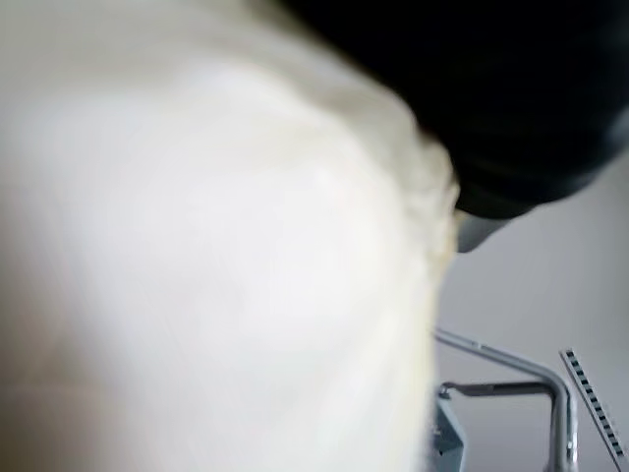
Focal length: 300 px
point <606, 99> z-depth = 2 in
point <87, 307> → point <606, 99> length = 4 in
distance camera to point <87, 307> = 2 in
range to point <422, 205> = 3 in
